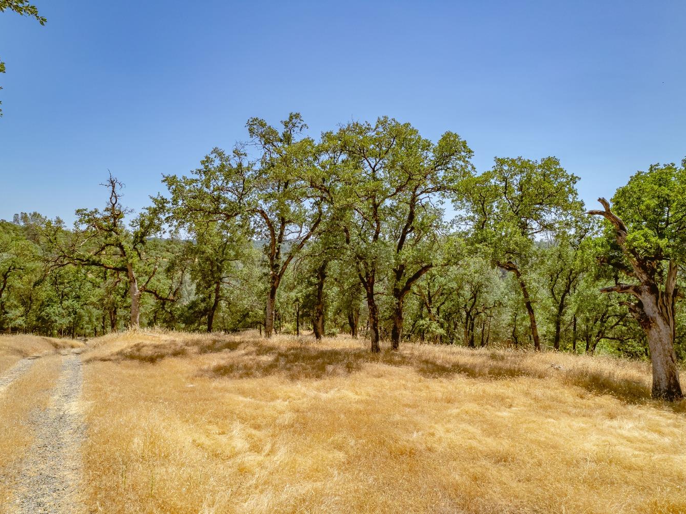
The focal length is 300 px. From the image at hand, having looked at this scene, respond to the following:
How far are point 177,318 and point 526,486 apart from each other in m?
42.9

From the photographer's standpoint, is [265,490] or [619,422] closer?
[265,490]

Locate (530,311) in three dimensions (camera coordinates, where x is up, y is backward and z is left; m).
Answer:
(-3.97, -22.26, -13.83)

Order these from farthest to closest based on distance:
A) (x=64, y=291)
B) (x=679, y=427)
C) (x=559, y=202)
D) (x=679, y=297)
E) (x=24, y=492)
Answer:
(x=64, y=291) > (x=559, y=202) > (x=679, y=297) > (x=679, y=427) > (x=24, y=492)

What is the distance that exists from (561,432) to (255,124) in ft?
79.3

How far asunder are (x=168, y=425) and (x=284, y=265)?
48.3 feet

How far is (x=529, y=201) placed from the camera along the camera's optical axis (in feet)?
65.2

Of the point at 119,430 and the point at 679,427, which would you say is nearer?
the point at 119,430

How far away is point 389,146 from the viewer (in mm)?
19128

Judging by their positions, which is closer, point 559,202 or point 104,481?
point 104,481

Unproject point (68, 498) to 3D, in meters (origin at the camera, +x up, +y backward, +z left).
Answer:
(-4.40, -5.49, 5.00)

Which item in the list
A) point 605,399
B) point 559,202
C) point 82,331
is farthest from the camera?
point 82,331

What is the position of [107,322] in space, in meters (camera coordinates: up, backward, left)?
(-12.69, -58.84, 46.05)

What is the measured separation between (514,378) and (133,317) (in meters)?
29.3

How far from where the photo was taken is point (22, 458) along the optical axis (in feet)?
22.2

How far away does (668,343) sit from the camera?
11750 millimetres

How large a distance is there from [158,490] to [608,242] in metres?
18.6

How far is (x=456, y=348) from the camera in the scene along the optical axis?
80.1ft

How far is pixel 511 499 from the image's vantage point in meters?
5.88

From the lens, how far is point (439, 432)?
29.1 ft

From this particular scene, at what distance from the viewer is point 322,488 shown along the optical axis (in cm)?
615

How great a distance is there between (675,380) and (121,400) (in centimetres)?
2075

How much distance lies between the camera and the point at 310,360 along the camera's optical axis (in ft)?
59.0
